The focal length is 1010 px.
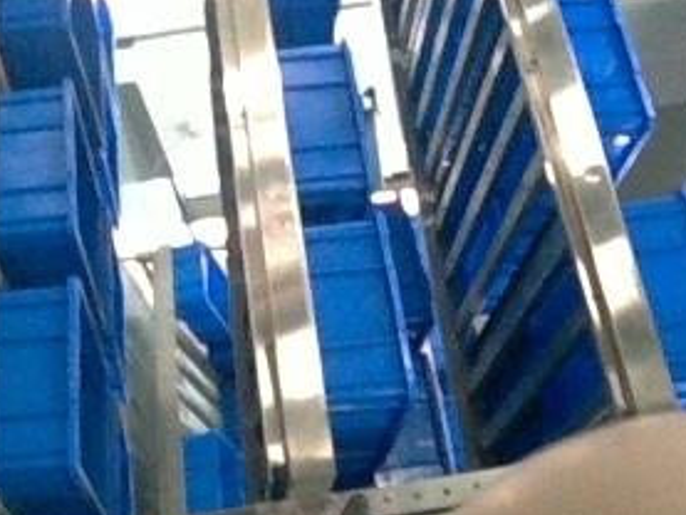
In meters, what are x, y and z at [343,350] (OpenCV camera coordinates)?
(0.000, 0.159, 1.665)

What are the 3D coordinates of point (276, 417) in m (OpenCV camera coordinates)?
(-0.106, 0.258, 1.582)

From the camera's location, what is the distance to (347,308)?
67.06 inches

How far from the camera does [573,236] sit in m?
1.73

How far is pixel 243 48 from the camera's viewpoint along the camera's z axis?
1888 mm

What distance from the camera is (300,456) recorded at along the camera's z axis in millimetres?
1535

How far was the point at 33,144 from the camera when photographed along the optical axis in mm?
1894

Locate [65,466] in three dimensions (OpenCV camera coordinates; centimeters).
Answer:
(-45.4, 34.6, 161.6)

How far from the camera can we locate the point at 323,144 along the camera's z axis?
1845 mm

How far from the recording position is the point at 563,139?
179.7cm

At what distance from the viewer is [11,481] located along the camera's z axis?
162.8 cm

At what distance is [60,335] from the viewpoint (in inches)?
68.01
